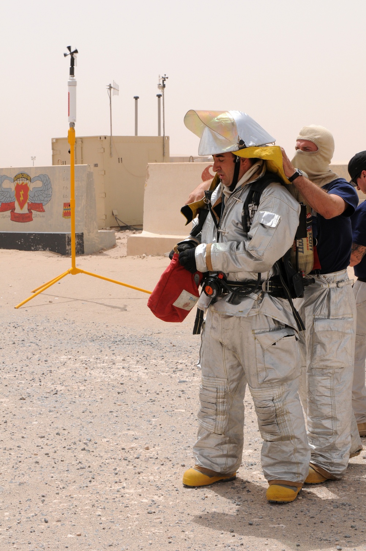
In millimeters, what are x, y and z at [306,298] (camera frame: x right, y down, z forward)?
(651, 122, 3174)

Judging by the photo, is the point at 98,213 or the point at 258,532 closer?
the point at 258,532

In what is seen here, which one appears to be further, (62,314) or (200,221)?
(62,314)

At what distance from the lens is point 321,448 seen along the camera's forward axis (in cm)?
315

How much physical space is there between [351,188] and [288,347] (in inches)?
34.8

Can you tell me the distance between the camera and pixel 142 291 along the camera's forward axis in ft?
25.1

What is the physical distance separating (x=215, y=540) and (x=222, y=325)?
3.23 ft

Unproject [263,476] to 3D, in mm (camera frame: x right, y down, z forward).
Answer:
(445, 1109, 3322)

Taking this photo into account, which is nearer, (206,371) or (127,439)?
(206,371)

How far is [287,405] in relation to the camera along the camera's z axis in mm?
2895

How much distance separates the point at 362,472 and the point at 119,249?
9926 mm

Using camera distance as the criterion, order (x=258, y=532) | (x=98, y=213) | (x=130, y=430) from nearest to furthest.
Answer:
(x=258, y=532) → (x=130, y=430) → (x=98, y=213)

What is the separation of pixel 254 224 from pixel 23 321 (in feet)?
15.7

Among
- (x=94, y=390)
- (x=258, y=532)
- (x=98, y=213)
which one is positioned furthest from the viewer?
(x=98, y=213)

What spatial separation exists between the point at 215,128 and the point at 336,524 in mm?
1923

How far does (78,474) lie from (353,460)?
5.16 feet

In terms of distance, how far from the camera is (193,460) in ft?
11.7

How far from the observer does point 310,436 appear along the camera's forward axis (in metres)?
3.22

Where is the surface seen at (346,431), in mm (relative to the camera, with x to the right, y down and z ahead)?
(844, 810, 3119)

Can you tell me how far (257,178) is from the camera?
2.92m

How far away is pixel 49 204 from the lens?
1278 cm

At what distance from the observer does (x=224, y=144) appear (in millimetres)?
2830

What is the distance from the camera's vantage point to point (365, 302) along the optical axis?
3.72 meters
